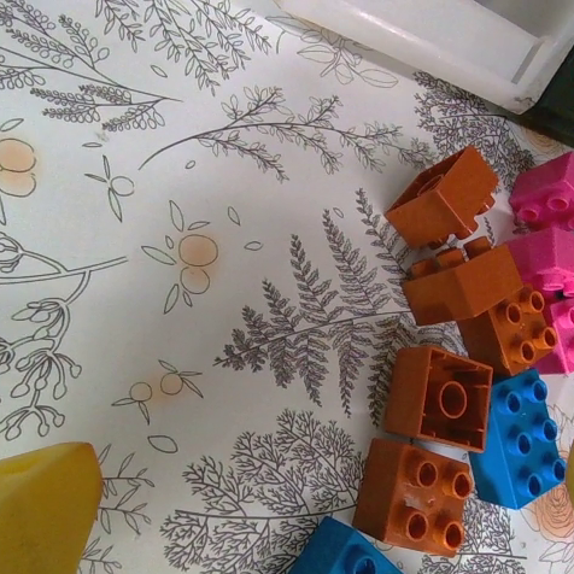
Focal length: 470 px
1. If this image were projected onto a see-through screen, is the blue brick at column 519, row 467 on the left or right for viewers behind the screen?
Left
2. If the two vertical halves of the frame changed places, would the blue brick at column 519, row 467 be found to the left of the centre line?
Yes
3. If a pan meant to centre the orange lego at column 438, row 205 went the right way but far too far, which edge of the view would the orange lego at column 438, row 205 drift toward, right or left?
Left
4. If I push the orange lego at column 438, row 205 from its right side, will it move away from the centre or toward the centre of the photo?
Toward the centre
